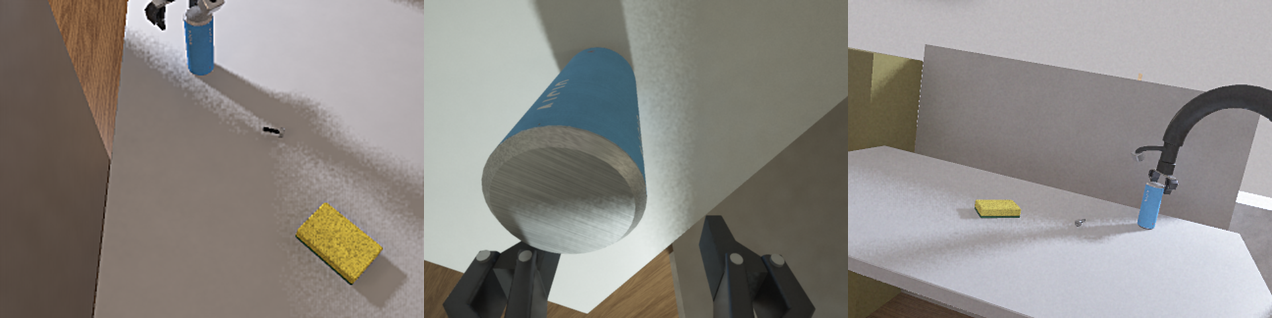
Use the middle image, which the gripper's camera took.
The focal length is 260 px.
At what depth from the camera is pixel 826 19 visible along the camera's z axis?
175 mm

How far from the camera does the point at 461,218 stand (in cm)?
26.5

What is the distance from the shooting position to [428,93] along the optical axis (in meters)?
0.194

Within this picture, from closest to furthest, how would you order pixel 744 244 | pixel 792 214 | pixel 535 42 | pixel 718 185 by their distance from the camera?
pixel 535 42
pixel 718 185
pixel 792 214
pixel 744 244

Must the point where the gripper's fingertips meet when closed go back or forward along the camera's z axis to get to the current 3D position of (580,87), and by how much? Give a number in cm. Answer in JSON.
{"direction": "back", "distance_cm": 2.1}

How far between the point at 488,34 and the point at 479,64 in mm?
23

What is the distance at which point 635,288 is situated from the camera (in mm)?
1714

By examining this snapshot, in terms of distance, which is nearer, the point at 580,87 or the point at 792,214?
the point at 580,87

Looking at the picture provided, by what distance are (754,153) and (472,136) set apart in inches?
9.64

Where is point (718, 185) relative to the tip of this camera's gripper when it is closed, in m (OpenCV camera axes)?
(0.082, -0.007, 0.130)

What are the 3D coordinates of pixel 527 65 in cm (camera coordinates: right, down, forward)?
(-7.8, -6.7, 18.6)

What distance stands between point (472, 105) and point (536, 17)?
0.086m

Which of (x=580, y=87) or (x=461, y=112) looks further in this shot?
(x=461, y=112)

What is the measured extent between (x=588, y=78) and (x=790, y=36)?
15.5cm

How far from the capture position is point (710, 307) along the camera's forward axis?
18.38 inches

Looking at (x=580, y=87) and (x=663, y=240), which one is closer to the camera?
(x=580, y=87)

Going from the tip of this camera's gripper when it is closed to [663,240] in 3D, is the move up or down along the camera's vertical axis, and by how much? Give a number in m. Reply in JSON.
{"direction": "down", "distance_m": 0.058}

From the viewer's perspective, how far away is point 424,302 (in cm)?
173.5

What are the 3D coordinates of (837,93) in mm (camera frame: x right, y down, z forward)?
(159, -52, 204)

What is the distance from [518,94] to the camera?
197 millimetres

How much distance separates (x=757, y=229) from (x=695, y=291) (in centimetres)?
17.4

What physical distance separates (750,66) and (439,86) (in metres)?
0.232

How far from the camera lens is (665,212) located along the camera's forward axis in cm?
26.8

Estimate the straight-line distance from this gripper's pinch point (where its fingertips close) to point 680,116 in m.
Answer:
0.119

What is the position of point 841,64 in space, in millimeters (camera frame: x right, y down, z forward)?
(153, -70, 192)

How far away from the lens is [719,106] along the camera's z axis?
8.15 inches

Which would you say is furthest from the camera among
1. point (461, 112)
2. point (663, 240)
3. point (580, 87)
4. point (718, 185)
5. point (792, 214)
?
point (792, 214)
